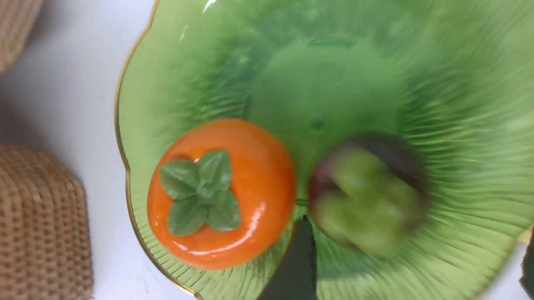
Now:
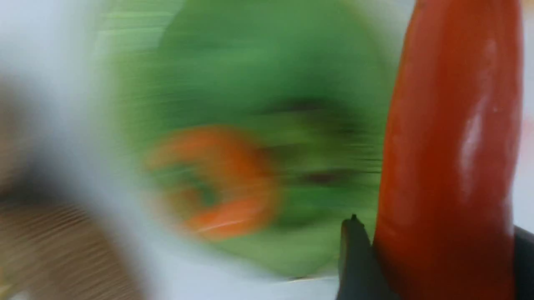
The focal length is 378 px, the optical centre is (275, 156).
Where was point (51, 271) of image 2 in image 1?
out of view
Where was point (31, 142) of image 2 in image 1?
[20, 63]
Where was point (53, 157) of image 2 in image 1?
[40, 89]
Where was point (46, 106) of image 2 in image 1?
[48, 28]
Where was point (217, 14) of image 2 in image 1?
out of view
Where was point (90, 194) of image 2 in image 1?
[70, 146]
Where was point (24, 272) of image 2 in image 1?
out of view
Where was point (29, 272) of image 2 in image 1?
out of view
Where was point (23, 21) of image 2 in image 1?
out of view
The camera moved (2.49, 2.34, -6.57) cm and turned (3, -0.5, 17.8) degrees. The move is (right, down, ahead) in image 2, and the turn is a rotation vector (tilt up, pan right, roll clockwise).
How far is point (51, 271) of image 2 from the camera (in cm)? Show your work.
In image 1: out of view, so can't triangulate
Depth by eye ~ 28.5 cm
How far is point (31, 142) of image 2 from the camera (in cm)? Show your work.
In image 1: (20, 63)
Lens distortion: small
Without the rotation = (20, 63) rotated by (-3, 0.5, -17.8) degrees = (13, 164)
Shift in y = 164 - 142 = 22 px
Pixels from centre = 164 - 156 = 8 px
Depth = (focal length * move down - pixels from centre * move ahead) / shift = (378 * 2.34 - 8 * (-6.57)) / 22 = (884.52 - (-52.56)) / 22 = 937.08 / 22 = 42.6 cm
